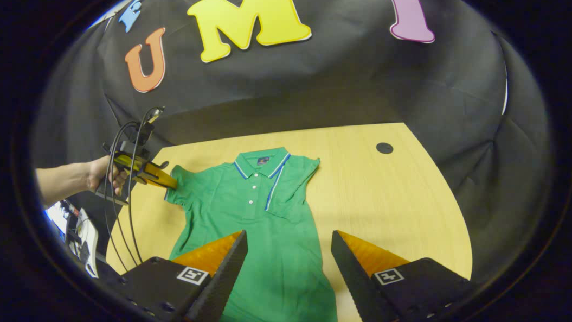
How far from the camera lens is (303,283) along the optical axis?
0.749 ft

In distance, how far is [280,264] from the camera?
268 mm

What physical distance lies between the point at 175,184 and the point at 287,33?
0.612 m

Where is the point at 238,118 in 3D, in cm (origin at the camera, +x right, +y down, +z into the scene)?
(-16.9, -17.0, 57.9)

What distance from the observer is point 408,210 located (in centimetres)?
29.5

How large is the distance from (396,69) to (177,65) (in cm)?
70.0

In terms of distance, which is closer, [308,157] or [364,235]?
[364,235]

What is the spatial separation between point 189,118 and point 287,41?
0.474 metres

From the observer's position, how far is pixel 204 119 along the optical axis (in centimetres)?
58.5

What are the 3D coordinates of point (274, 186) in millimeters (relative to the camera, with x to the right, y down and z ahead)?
(-29, 73, 431)

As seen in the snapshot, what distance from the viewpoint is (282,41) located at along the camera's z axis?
0.363 meters

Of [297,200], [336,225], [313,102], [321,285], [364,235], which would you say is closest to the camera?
[321,285]

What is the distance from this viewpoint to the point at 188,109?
0.550 meters

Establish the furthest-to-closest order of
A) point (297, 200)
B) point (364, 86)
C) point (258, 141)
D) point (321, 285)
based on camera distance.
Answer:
point (258, 141), point (364, 86), point (297, 200), point (321, 285)

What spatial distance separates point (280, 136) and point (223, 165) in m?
0.235

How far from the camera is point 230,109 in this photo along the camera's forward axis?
1.789 feet

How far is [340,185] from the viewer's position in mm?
401

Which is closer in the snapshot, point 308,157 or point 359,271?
point 359,271

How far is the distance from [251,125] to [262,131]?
0.048 metres

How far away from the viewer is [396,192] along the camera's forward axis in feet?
1.127

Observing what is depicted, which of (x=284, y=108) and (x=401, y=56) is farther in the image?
(x=284, y=108)

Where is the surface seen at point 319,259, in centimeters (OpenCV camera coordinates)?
(5.8, 20.3, 26.3)

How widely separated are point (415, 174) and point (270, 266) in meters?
0.426
